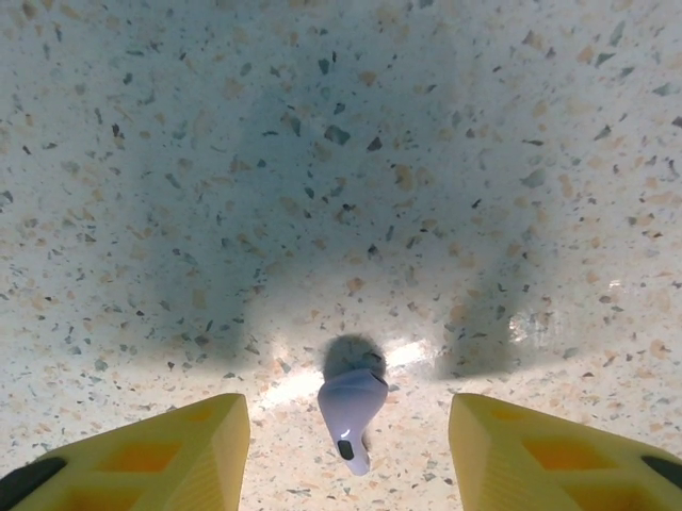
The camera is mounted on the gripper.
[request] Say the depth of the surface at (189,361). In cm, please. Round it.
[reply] The surface at (189,361) sits about 10 centimetres away.
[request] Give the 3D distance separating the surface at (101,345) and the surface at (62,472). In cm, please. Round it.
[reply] 5 centimetres or so.
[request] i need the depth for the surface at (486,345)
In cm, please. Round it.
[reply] About 10 centimetres.
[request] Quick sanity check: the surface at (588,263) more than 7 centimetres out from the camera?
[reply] Yes
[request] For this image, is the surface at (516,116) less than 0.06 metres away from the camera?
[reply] No
